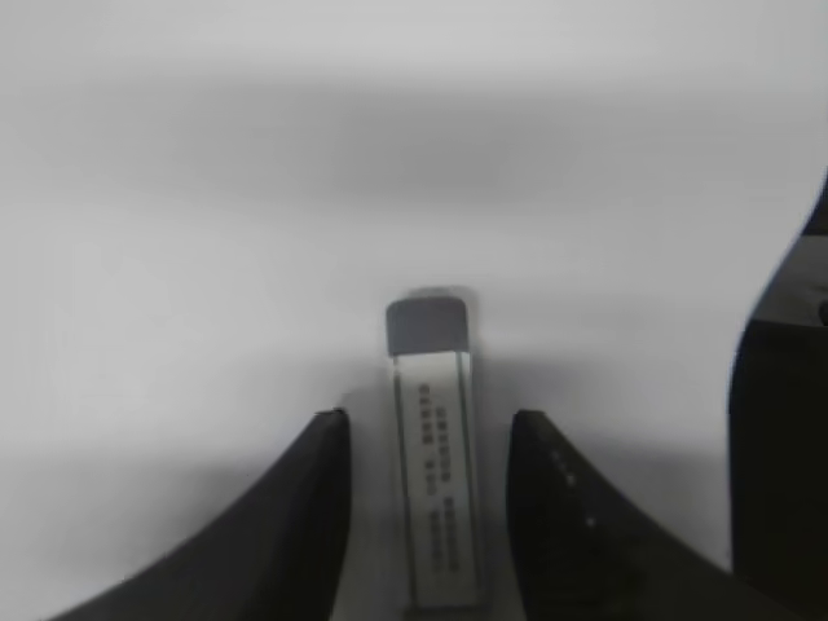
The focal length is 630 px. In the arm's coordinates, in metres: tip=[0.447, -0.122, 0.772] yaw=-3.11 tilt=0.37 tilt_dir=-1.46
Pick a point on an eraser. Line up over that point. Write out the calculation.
Eraser: at (434, 453)
Going straight down, the gripper lands at: (425, 455)
Error right in the image ≈ 0.001 m
Error up in the image ≈ 0.000 m
Image right, in the arm's axes = (cos(yaw), sin(yaw)) = (cos(-3.11), sin(-3.11)) = (-1.000, -0.032)
Image up, in the arm's axes = (-sin(yaw), cos(yaw)) = (0.032, -1.000)
Move = error right × image right + error up × image up = 0.001 × (-1.000, -0.032) + 0.000 × (0.032, -1.000) = (-0.001, 0.000) m
New position = tip + move = (0.447, -0.122) + (-0.001, 0.000) = (0.446, -0.122) m
Length of the move = √((-0.001)² + 0.000²) = 0.001 m
Lined up before moving (within 0.02 m)? 0.001 < 0.02, so yes
